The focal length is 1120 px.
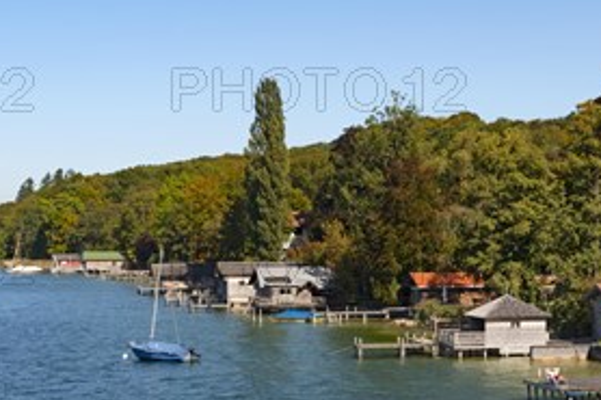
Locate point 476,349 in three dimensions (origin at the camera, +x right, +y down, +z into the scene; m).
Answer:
(12.16, 10.28, 76.67)

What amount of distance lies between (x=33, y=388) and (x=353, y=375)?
19220mm

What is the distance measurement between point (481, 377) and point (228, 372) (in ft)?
54.6

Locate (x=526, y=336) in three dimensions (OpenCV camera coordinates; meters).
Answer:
(15.71, 9.48, 77.06)

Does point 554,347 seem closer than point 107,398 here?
No

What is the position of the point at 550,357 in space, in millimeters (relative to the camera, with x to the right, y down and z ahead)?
(16940, 10715, 75144)

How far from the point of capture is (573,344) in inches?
3001

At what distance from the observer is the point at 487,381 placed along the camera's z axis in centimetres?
6604

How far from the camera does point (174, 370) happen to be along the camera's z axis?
75348 mm

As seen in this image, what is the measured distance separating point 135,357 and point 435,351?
21531 mm

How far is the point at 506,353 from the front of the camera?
7659cm

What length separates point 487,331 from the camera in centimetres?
7656

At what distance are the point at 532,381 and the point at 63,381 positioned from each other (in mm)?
29323

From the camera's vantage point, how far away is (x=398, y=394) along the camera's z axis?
6157 centimetres

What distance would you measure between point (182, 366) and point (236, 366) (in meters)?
3.80

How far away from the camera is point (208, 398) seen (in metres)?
63.0

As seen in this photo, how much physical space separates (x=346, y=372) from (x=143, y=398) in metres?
14.1

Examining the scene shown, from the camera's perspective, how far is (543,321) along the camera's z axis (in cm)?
7711

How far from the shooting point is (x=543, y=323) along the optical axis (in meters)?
77.1
